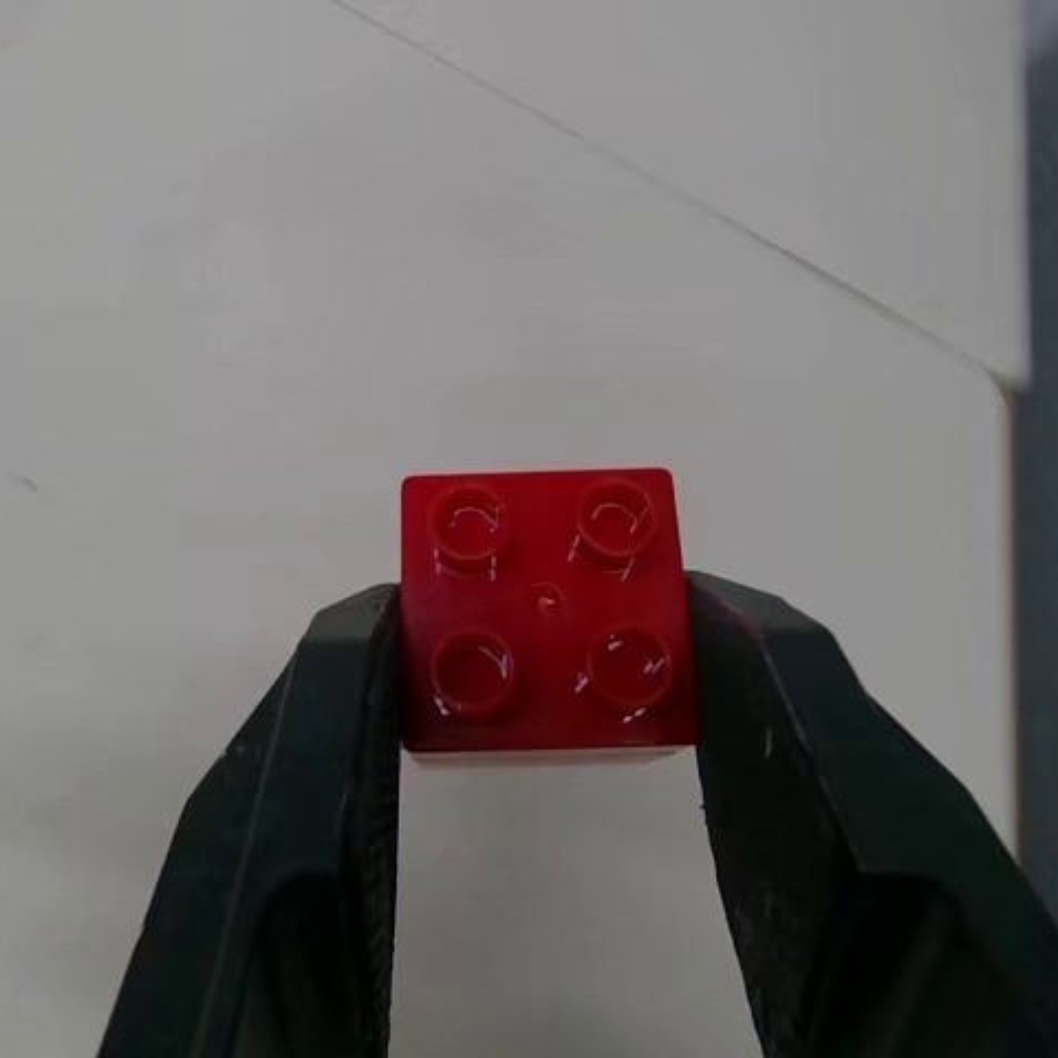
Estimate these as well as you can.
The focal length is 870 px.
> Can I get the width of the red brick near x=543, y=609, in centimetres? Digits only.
3.0
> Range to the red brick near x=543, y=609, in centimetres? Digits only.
9.0
